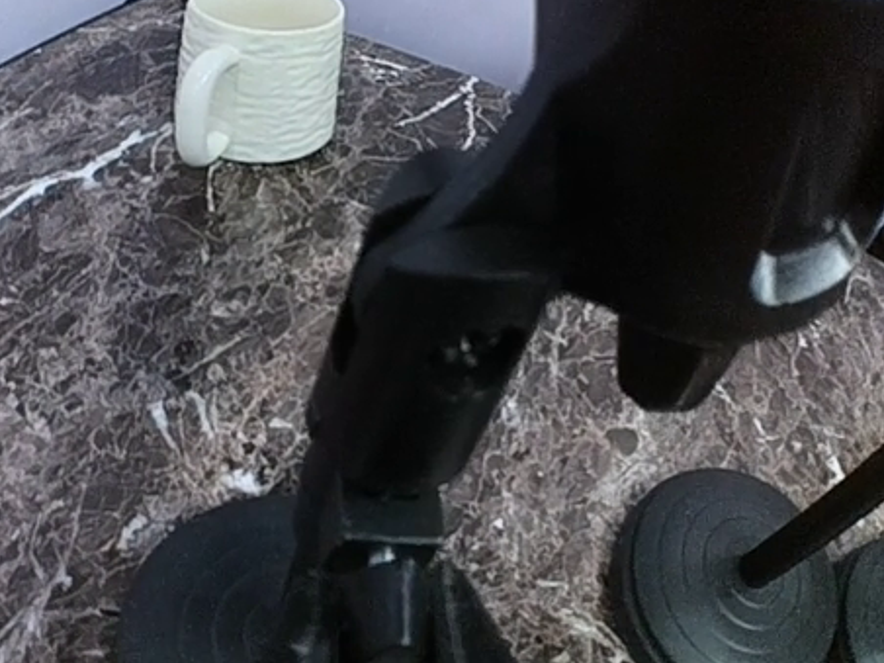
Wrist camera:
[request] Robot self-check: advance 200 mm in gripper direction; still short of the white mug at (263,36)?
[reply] Yes
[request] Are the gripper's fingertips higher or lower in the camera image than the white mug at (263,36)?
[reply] In the camera image, the gripper's fingertips appear lower than the white mug at (263,36).
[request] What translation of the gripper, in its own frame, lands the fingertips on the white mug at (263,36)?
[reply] Measured from the fingertips in the tool frame, the white mug at (263,36) lies 5.8 cm to the left, 4.9 cm up and 28.8 cm forward.
